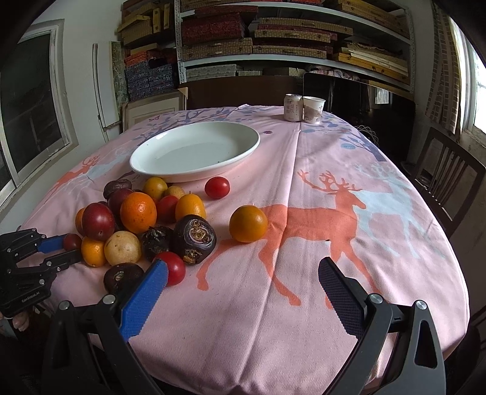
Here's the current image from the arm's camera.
| the red tomato seen at [216, 188] ↔ the paper cup seen at [313, 104] distance | 0.458 m |
| the red tomato seen at [216, 188] breadth | 0.033 m |
| farther item, the small orange seen at [139, 210] vs the paper cup seen at [313, 104] | the paper cup |
